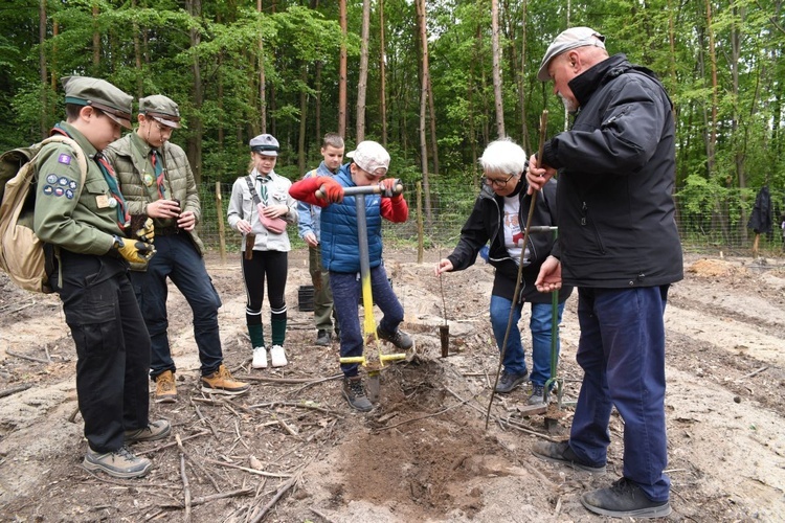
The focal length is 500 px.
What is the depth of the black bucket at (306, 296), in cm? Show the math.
Edge pixels: (306, 284), (305, 312)
Real span ≈ 39.4 cm
Apparent span = √((306 − 305)² + (312 − 284)²) = 28 px
Depth = focal length × real span ÷ apparent span = 500 × 39.4 ÷ 28 = 703.6 cm
